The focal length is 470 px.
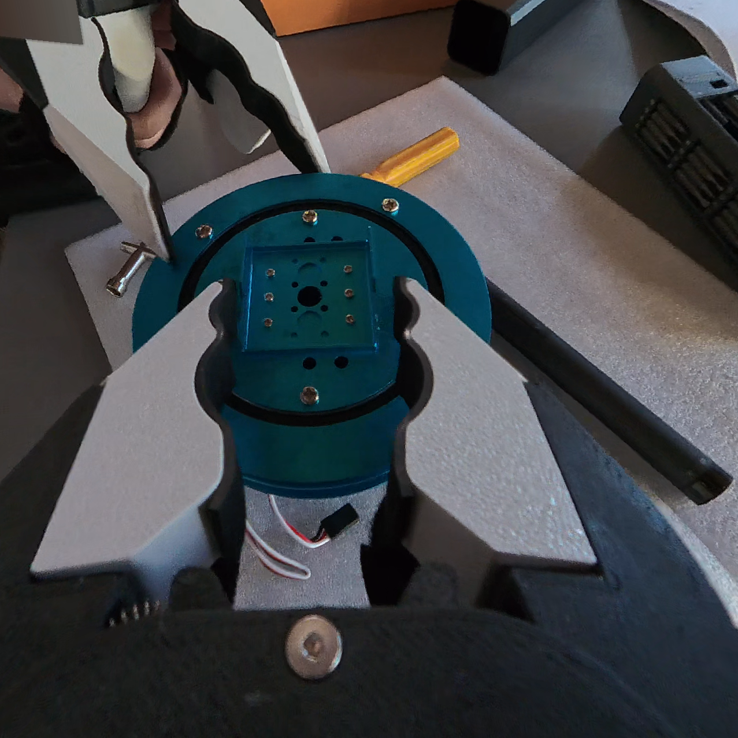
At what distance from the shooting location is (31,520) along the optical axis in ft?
0.214

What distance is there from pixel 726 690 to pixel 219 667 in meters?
0.054

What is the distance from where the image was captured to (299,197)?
6.86 inches

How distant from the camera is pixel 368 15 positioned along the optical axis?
348mm

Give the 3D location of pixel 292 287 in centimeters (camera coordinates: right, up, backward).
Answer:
(-2.7, 2.9, -15.6)

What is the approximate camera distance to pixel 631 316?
0.797 feet

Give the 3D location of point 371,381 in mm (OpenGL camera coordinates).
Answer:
(0, -3, -144)

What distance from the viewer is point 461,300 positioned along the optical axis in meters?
0.158

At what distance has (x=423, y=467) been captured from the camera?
0.078 meters

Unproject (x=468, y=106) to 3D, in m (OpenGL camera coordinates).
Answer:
(0.067, 0.180, -0.308)

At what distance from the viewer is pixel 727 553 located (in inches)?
7.90

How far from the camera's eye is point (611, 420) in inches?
8.21

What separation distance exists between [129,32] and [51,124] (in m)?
0.069

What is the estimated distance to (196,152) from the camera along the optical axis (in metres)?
0.289

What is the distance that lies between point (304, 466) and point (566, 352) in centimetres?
13.7
